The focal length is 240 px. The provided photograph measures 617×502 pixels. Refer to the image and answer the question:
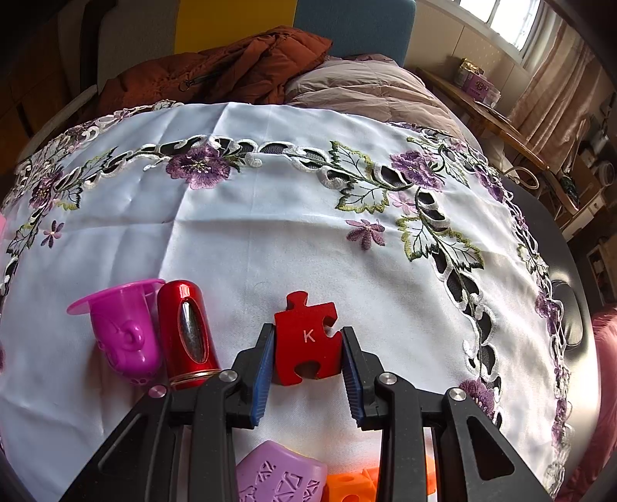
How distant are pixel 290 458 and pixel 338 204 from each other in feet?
0.526

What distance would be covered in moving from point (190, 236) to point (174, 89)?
441mm

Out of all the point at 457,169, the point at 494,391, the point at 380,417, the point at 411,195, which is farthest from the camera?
the point at 457,169

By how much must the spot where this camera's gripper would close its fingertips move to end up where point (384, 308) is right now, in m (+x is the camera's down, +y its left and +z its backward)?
(-0.013, -0.046, -0.009)

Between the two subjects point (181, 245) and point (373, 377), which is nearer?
point (373, 377)

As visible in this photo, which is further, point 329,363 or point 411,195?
point 411,195

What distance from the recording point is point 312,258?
5.73 inches

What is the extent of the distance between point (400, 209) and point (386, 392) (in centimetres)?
15.1

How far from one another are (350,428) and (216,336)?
0.086 meters

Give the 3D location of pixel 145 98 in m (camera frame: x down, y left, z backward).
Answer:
(-0.351, 0.330, -0.302)

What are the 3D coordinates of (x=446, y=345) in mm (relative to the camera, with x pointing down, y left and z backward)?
(49, -92, -132)

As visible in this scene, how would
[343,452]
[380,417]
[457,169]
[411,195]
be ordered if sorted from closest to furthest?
[380,417] < [343,452] < [411,195] < [457,169]

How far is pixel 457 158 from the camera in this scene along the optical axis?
255mm

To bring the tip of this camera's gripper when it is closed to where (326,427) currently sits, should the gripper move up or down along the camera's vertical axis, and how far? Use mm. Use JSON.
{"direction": "down", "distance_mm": 44}

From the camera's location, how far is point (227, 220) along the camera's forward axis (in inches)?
5.83

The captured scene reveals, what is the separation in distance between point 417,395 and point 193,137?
0.254 meters

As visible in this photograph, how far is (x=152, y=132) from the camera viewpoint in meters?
0.186

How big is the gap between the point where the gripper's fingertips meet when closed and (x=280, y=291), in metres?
0.029

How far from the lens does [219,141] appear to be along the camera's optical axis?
0.609 ft

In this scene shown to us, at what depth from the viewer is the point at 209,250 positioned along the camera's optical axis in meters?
0.136

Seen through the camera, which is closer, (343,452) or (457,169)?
(343,452)

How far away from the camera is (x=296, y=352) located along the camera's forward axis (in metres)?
0.107

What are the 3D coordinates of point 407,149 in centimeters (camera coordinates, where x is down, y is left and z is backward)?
(-14.1, -11.7, -23.3)

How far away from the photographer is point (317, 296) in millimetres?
135

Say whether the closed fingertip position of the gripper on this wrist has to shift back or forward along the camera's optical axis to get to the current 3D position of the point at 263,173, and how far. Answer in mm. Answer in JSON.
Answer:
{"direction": "forward", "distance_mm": 45}

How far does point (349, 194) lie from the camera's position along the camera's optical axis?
17.8 centimetres

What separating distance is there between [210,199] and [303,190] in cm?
6.9
